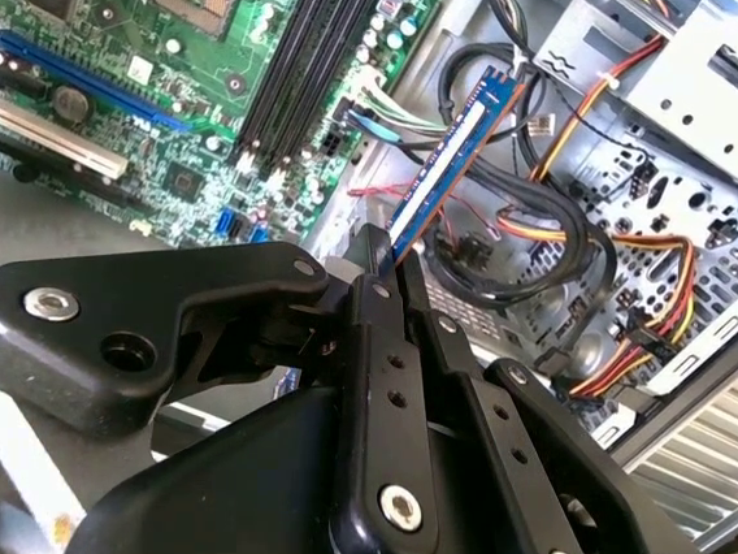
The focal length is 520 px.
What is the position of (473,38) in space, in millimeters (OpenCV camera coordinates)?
(61, -140, 303)

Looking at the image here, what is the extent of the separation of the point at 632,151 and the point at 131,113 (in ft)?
1.007

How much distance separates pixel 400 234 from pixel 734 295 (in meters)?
0.156

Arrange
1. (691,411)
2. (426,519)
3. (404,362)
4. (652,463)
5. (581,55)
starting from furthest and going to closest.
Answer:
(652,463) > (581,55) > (691,411) > (404,362) > (426,519)

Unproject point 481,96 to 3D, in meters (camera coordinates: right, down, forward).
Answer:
(0.031, -0.050, 0.144)

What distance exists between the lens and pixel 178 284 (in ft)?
0.282

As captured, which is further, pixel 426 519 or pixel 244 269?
pixel 244 269

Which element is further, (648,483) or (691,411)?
(648,483)

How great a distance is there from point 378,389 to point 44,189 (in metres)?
0.335

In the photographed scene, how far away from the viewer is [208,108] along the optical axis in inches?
12.04

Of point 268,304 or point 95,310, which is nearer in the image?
point 95,310

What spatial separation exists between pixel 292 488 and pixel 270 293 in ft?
0.137

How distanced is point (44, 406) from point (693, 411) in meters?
0.250

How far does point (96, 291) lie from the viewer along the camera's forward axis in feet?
0.248

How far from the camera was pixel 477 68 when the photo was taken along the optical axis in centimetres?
31.2

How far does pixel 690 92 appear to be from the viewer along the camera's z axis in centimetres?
17.0

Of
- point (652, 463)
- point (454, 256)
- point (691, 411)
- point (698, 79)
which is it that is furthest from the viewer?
point (652, 463)

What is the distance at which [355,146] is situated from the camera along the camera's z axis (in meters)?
0.318

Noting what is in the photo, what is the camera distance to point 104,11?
27.9 centimetres

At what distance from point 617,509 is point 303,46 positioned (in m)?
0.273

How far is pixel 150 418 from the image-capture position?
70 millimetres

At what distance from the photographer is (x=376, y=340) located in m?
0.096

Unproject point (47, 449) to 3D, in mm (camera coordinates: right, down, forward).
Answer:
(-40, 22, 63)
